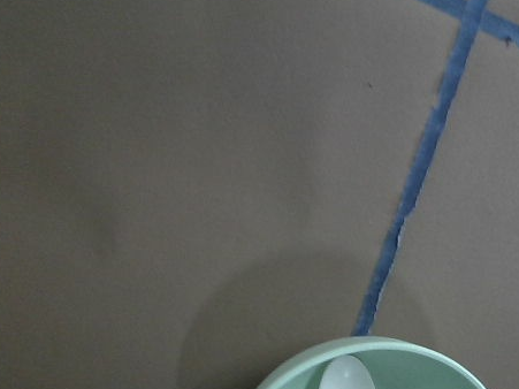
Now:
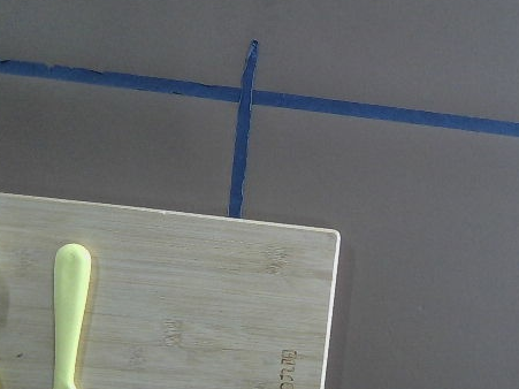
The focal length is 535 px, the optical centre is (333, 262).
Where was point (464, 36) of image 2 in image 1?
out of view
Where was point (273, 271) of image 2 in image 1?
out of view
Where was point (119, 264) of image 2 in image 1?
out of view
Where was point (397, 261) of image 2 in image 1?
out of view
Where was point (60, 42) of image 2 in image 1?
out of view
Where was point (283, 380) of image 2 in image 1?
out of view
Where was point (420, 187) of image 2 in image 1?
out of view
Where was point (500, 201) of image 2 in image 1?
out of view
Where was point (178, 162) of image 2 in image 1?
out of view
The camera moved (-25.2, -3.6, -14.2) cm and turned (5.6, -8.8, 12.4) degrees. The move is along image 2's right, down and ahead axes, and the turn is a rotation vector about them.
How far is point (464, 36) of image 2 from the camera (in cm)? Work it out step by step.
Match in image 1: out of view, so can't triangulate
Estimated depth ≈ 38.3 cm
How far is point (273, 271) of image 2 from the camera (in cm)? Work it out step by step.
Match in image 1: out of view, so can't triangulate
Estimated depth ≈ 37.2 cm
